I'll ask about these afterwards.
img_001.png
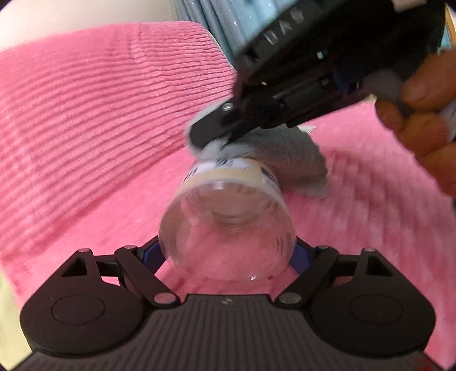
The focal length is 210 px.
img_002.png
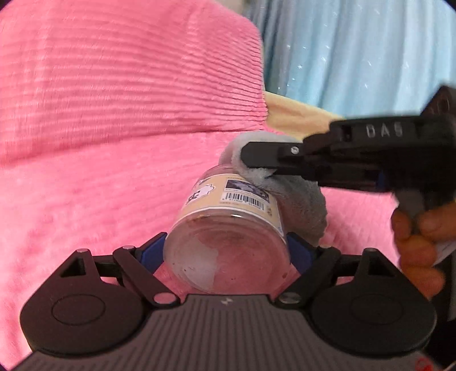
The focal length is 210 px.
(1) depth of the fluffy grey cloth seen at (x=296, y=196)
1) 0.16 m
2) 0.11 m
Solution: 1)
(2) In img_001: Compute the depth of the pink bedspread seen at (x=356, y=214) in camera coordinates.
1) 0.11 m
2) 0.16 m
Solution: 2)
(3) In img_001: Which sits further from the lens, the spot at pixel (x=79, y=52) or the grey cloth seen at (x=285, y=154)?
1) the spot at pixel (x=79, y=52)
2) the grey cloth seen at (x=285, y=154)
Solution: 1)
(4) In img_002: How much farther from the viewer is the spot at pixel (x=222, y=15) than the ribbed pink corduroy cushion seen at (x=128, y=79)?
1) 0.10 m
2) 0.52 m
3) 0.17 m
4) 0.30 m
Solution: 3)
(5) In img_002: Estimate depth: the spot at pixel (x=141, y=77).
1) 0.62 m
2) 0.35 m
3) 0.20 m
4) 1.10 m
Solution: 2)
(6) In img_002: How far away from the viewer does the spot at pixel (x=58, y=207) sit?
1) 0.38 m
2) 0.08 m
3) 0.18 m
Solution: 3)
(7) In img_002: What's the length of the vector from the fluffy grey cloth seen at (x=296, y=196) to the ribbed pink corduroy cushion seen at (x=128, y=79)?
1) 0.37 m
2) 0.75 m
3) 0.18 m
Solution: 1)
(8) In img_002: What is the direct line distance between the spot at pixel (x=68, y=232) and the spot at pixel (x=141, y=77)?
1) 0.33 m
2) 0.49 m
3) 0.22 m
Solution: 1)
